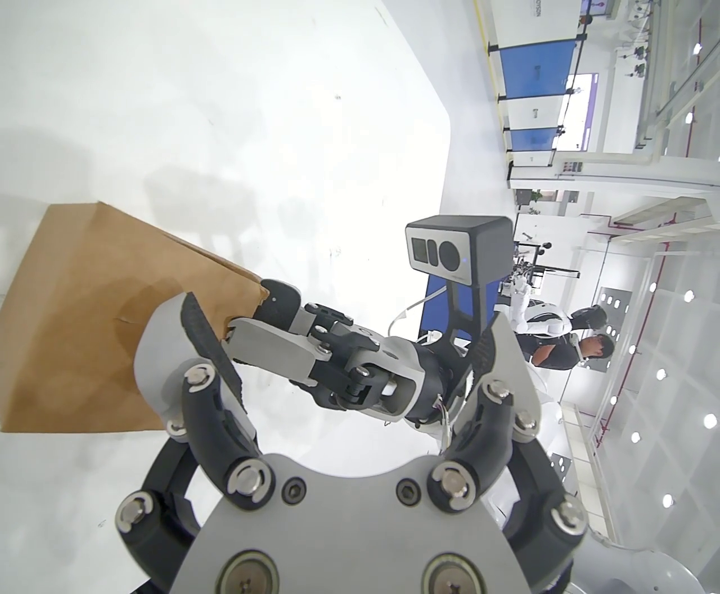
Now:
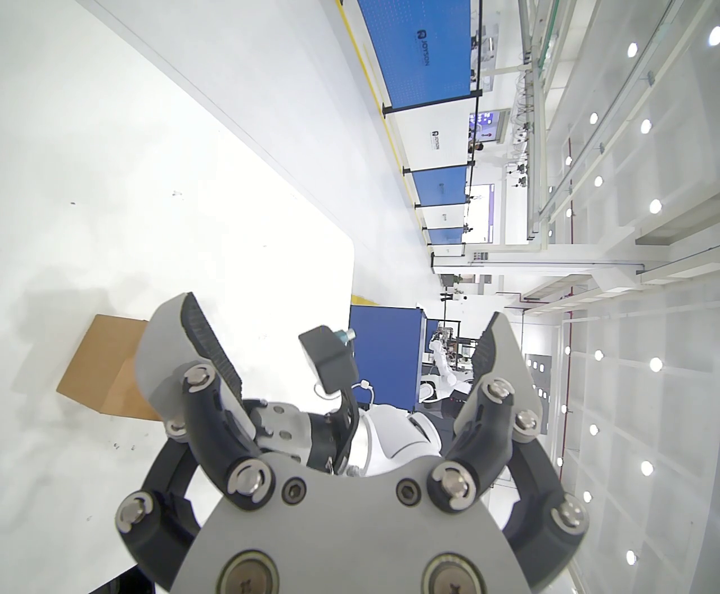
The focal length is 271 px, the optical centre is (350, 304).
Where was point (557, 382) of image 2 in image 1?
[632, 320]
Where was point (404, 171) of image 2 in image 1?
[490, 48]
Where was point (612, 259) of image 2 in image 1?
out of view
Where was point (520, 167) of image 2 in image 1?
[638, 51]
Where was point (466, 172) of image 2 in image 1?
[573, 51]
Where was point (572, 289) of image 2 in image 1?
[675, 215]
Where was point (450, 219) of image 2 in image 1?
[542, 116]
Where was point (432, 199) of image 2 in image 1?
[523, 88]
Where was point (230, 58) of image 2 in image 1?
out of view
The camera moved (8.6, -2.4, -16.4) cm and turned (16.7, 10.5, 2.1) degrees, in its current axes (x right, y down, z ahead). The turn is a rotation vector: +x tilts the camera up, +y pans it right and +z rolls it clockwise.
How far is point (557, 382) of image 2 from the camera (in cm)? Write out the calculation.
Match in image 1: (632, 320)
Lens distortion: too large to triangulate
Depth ≈ 664.9 cm
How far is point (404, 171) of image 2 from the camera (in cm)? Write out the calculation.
Match in image 1: (490, 48)
Lens distortion: too large to triangulate
Depth ≈ 434.5 cm
